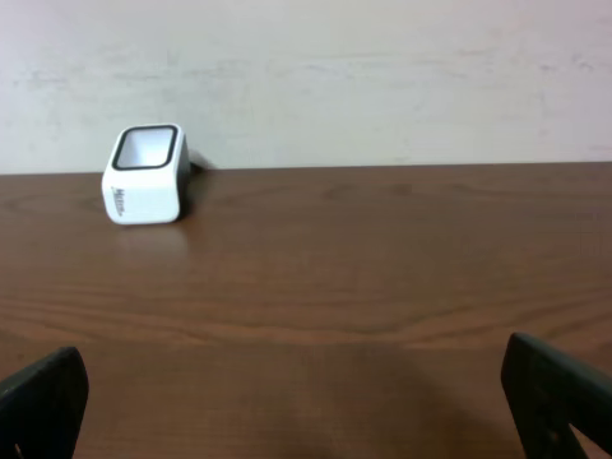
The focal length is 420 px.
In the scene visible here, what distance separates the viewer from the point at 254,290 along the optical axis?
380mm

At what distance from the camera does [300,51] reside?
1.756 ft

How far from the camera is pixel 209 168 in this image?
626mm

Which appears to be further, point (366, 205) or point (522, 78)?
point (522, 78)

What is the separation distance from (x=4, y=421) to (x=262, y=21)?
1.772ft

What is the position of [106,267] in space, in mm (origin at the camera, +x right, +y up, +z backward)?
(-207, -39, -418)

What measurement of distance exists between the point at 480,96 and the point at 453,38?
8.4cm

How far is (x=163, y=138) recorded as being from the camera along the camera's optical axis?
20.02 inches

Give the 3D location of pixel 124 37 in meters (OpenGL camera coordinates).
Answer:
(-0.242, 0.255, -0.534)

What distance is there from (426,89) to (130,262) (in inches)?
16.80

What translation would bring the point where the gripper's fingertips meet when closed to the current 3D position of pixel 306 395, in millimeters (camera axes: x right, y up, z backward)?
(5, -79, -188)

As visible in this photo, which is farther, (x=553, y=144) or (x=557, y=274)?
(x=553, y=144)

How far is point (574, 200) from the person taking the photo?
498 millimetres

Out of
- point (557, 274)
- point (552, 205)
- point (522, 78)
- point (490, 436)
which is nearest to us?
point (490, 436)

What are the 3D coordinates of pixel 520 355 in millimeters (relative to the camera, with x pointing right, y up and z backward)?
(46, -27, -90)

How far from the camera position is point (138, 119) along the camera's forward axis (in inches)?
23.27

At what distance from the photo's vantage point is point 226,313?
354 millimetres

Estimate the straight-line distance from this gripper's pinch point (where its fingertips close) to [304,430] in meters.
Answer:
0.19

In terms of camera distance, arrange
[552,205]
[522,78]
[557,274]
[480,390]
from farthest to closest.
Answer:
[522,78] → [552,205] → [557,274] → [480,390]

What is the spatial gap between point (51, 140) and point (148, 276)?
365 millimetres

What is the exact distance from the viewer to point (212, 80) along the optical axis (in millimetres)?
559

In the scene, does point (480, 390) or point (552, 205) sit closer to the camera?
point (480, 390)

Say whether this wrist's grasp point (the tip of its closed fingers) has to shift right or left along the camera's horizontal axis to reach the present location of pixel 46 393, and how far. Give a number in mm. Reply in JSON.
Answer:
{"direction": "left", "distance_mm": 45}

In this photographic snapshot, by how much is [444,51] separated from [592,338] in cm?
37.5

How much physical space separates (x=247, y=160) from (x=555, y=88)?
42.3 centimetres

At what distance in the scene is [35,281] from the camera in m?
0.40

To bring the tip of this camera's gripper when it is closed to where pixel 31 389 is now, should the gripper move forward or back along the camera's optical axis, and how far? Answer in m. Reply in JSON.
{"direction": "back", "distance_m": 0.021}
